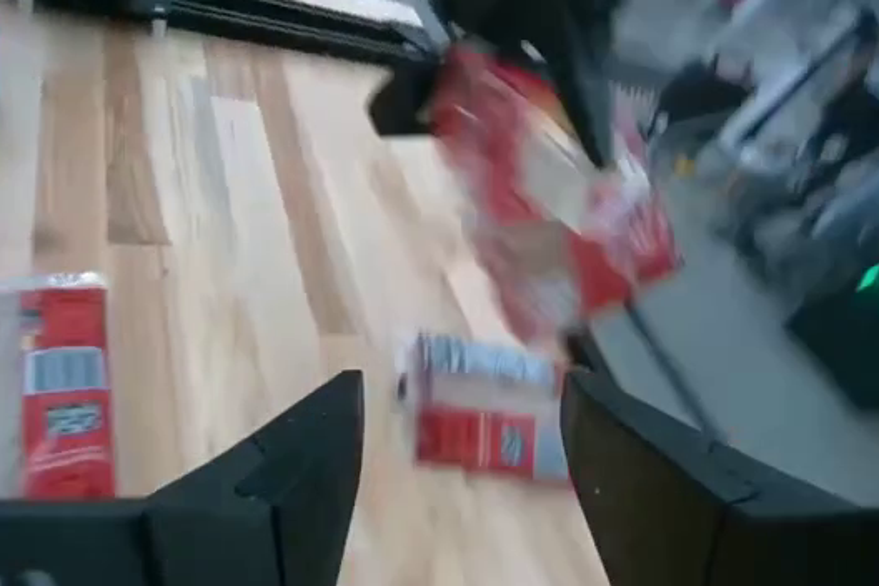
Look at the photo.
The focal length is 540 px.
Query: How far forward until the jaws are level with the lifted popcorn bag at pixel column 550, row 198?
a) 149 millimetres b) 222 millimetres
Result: a
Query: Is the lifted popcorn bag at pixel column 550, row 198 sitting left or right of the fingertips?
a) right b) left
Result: a
